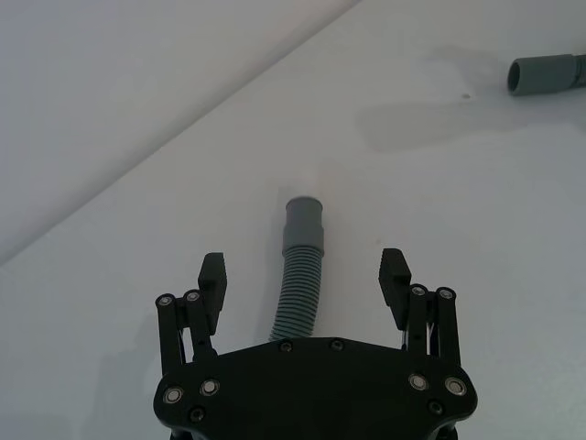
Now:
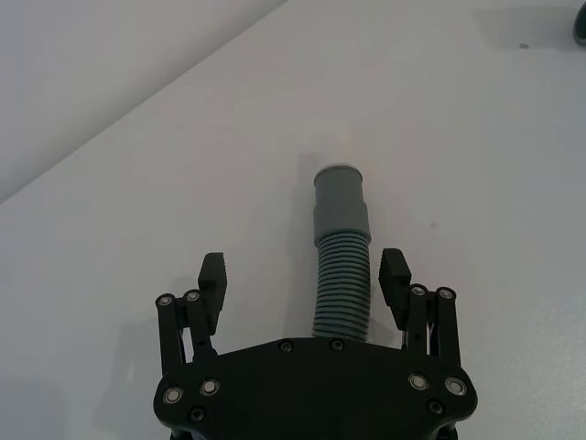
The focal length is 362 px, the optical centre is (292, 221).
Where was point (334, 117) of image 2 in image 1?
[301, 159]
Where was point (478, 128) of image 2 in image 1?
[416, 167]
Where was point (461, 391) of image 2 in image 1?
on the gripper
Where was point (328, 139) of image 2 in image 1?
[295, 177]
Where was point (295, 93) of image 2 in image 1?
[273, 139]
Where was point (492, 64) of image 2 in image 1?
[436, 113]
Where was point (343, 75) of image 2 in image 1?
[312, 125]
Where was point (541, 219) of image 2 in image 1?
[458, 240]
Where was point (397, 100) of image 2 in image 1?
[353, 145]
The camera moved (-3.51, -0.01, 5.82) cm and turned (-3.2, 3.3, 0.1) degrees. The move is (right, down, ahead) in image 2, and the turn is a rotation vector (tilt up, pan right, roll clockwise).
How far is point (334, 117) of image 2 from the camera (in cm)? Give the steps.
Match in image 1: (301, 159)
Lens distortion: small
Corrected for the turn = (301, 159) rotated by (3.2, -3.3, -0.1) degrees = (280, 138)
Parallax in x = 280 - 334 = -54 px
Pixels from centre = 280 - 292 = -12 px
Depth = (focal length * move right - pixels from centre * move ahead) / parallax = (362 * (-3.51) - (-12) * 5.82) / (-54) = (-1270.62 - (-69.84)) / (-54) = -1200.78 / (-54) = 22.2 cm
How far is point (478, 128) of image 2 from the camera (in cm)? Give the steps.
Match in image 1: (416, 167)
Lens distortion: small
Corrected for the turn = (416, 167) rotated by (3.2, -3.3, -0.1) degrees = (394, 147)
Parallax in x = 394 - 478 = -84 px
Pixels from centre = 394 - 292 = 102 px
Depth = (focal length * move right - pixels from centre * move ahead) / parallax = (362 * (-3.51) - 102 * 5.82) / (-84) = (-1270.62 - 593.64) / (-84) = -1864.26 / (-84) = 22.2 cm
